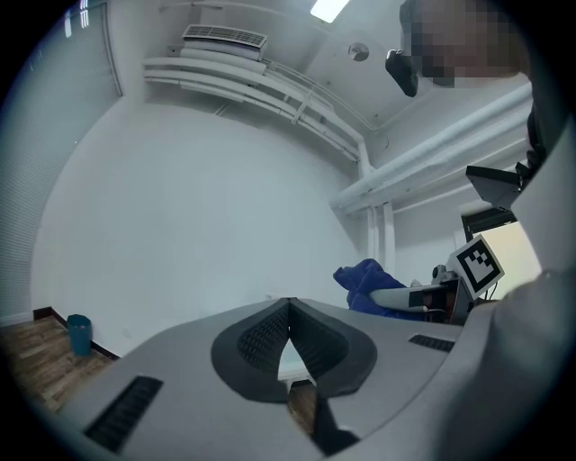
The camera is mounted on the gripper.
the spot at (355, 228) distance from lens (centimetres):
161.4
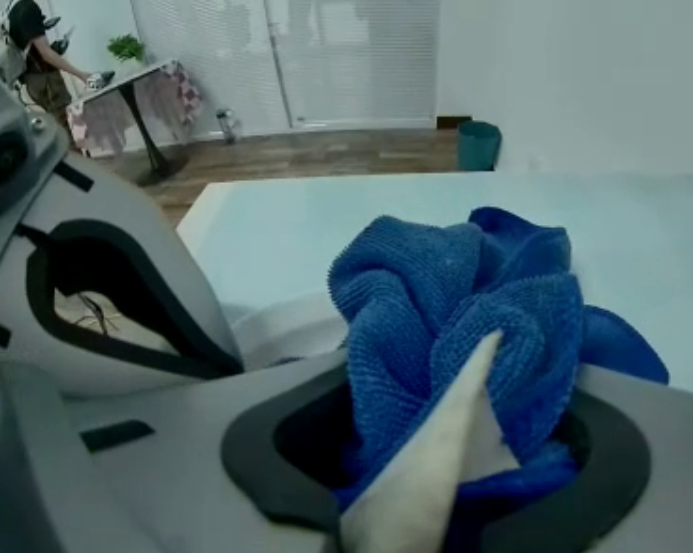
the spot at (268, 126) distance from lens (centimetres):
212.4
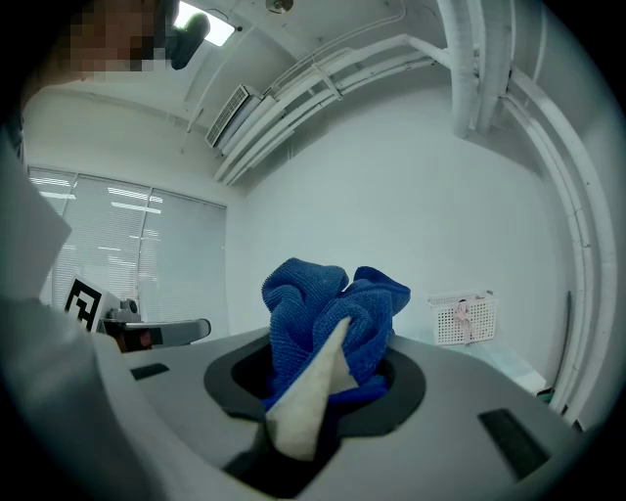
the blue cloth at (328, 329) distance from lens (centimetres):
7.6
